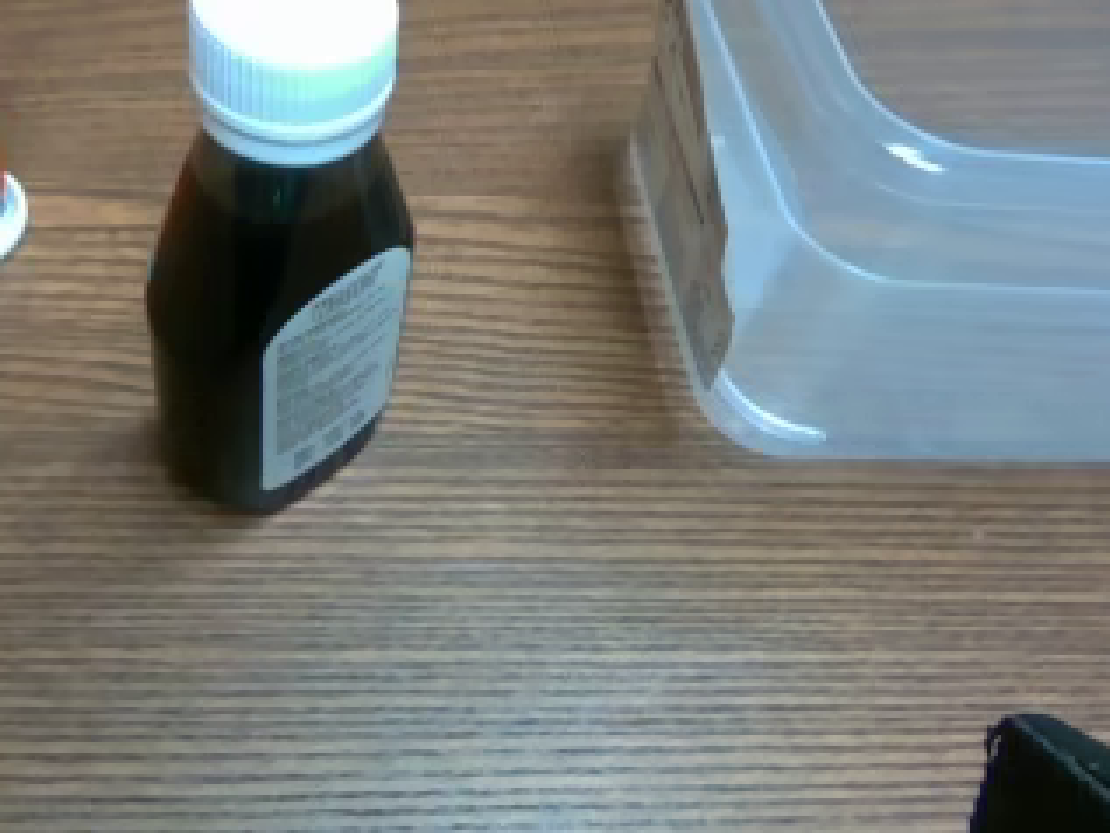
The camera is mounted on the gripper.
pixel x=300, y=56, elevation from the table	109 millimetres.
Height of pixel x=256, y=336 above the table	59 millimetres.
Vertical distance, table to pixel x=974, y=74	22 millimetres.
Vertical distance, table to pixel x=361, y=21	110 millimetres.
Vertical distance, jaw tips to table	111 millimetres.
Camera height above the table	206 millimetres.
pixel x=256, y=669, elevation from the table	0 millimetres.
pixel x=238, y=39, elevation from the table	109 millimetres.
